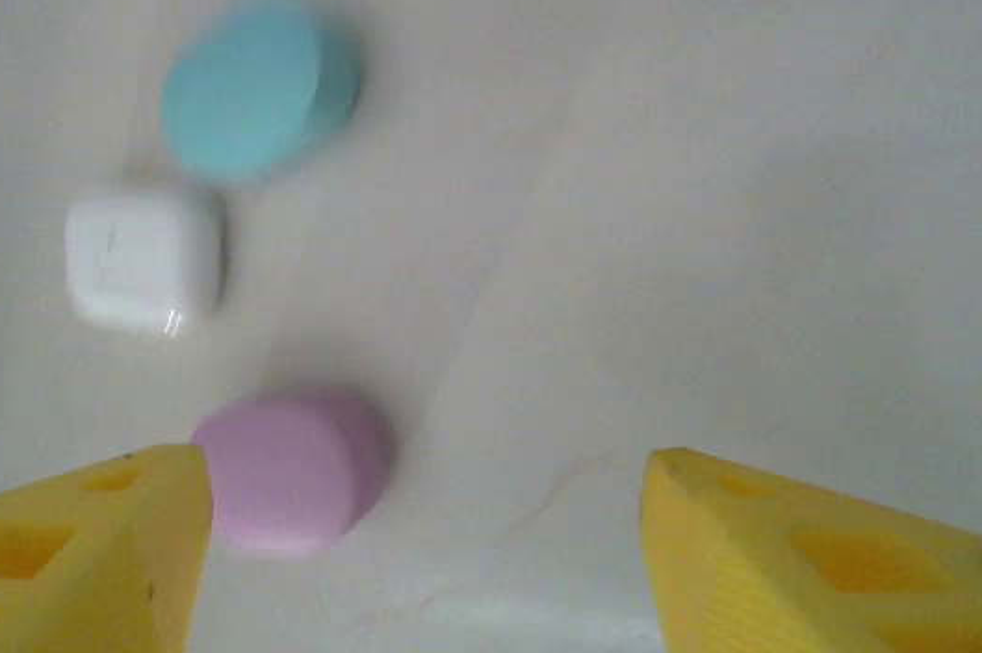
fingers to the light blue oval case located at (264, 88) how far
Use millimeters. 127
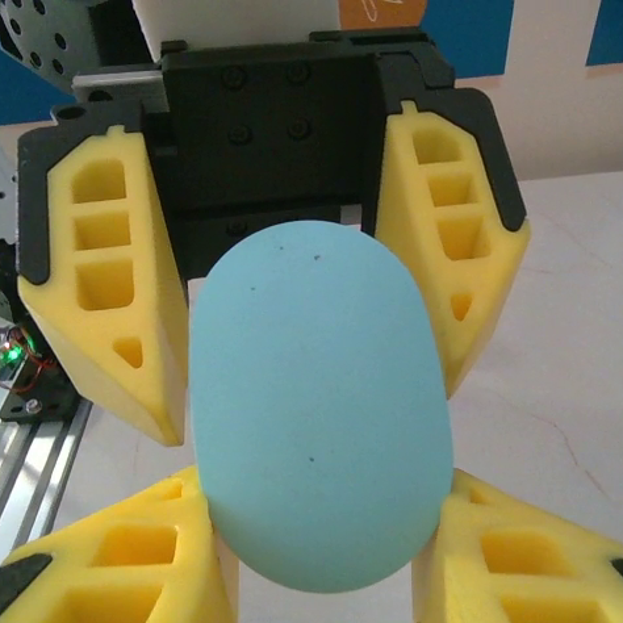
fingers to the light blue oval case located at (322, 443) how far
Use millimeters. 24
